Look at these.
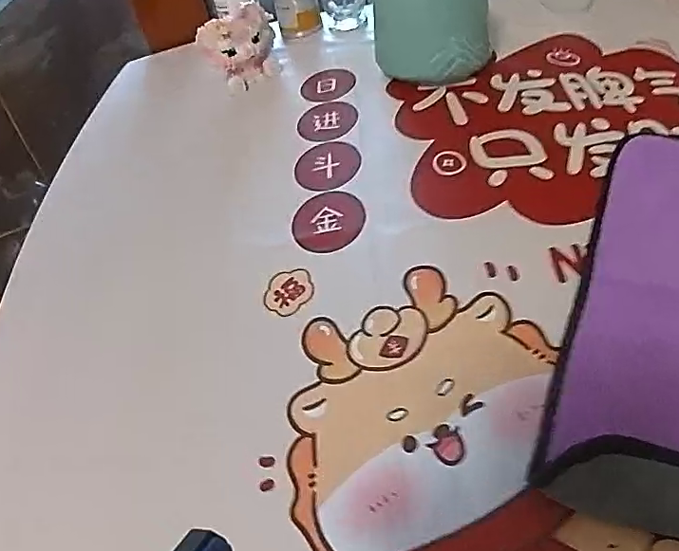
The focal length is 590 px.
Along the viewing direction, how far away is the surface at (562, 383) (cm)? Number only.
31
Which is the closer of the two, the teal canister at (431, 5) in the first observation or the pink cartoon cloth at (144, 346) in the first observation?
pink cartoon cloth
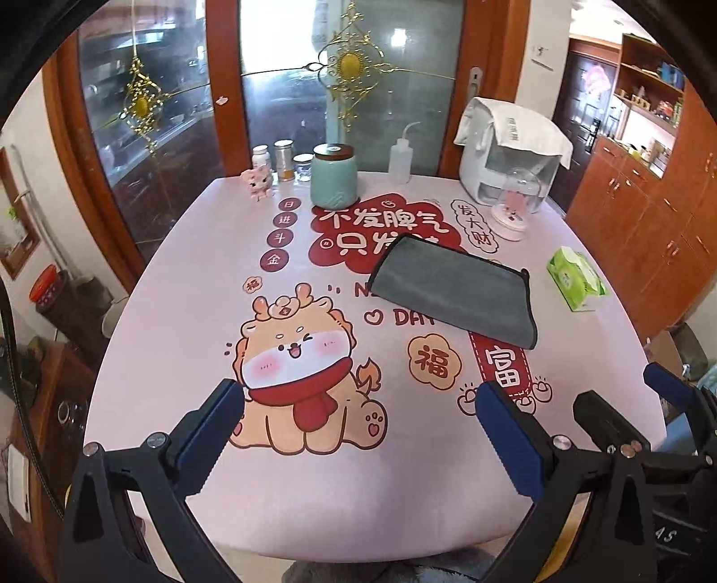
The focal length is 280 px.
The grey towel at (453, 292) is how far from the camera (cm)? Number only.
46
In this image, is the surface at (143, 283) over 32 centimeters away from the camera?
yes
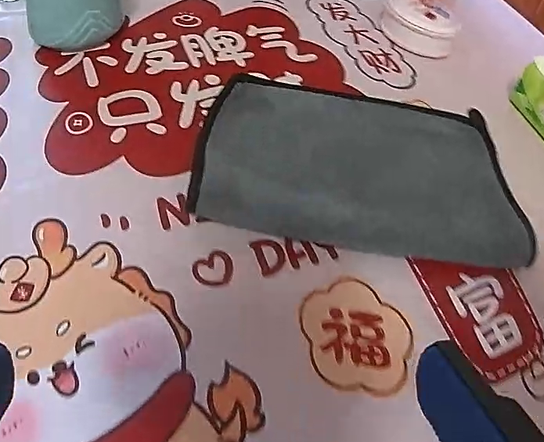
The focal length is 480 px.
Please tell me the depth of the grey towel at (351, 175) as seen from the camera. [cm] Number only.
41
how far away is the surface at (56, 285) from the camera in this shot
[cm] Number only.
32
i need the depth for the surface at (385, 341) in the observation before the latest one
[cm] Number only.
40
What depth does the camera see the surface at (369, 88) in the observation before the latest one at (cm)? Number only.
60
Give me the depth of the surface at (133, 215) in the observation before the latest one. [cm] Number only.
88
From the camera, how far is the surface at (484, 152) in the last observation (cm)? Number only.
46
